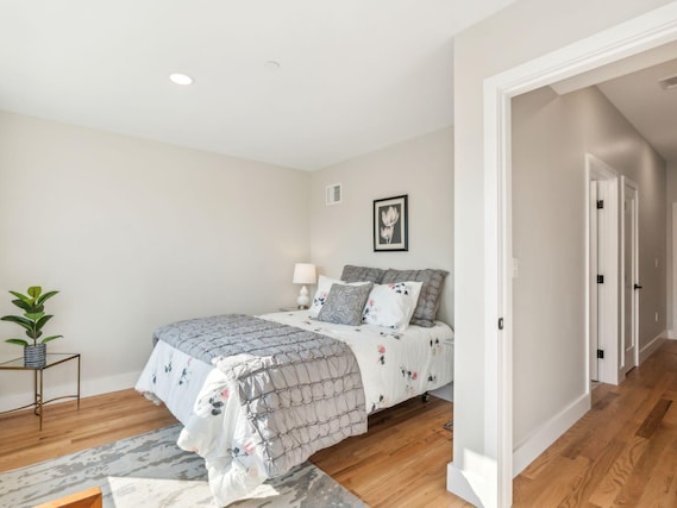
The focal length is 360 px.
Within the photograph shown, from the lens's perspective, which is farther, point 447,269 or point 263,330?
point 447,269

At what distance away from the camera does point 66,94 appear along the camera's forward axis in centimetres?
256

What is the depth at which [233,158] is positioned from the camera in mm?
4130

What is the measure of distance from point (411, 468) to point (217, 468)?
3.61 ft

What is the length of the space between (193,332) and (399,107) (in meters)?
2.36

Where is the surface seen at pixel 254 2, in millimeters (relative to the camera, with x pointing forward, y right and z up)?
(1676, -398, 1178)

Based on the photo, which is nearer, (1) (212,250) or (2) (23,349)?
(2) (23,349)

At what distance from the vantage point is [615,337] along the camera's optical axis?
3.36 metres

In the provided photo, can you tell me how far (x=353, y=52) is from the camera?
6.87 ft

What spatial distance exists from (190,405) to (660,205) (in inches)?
238

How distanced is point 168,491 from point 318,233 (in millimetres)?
3318

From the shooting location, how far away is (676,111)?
3323mm

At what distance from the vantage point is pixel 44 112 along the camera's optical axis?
287cm

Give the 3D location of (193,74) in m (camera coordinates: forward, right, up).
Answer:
(2.30, -0.94, 1.16)

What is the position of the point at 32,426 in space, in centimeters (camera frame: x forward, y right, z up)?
(258, -224, -127)

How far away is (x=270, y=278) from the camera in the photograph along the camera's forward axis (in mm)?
4451

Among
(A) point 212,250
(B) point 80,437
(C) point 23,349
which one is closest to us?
(B) point 80,437

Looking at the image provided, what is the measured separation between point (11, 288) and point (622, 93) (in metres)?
5.25

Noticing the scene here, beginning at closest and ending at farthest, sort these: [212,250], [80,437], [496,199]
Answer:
[496,199] < [80,437] < [212,250]

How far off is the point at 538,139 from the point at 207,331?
8.48 ft

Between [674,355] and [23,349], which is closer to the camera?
[23,349]

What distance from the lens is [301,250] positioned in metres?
4.79

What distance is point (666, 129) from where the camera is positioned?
3.80 metres
